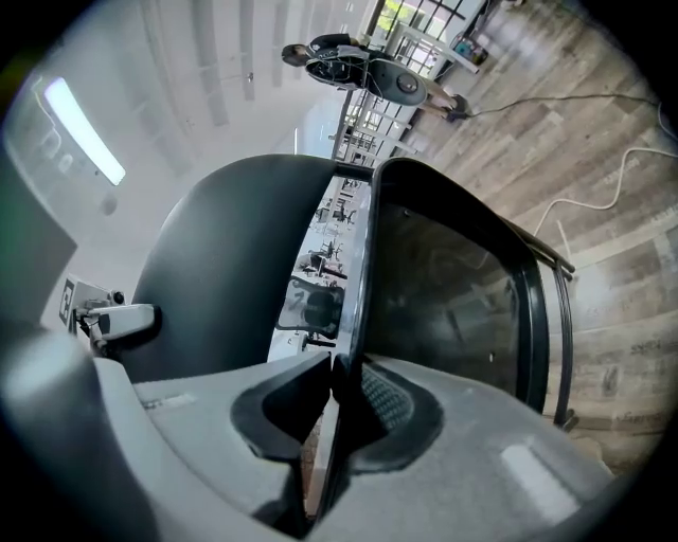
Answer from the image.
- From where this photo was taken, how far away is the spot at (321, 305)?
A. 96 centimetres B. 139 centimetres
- B. 139 centimetres
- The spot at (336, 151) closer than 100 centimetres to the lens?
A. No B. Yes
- A. No
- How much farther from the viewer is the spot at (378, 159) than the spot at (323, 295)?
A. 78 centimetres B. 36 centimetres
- A. 78 centimetres
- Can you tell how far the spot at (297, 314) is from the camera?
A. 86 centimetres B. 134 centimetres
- B. 134 centimetres
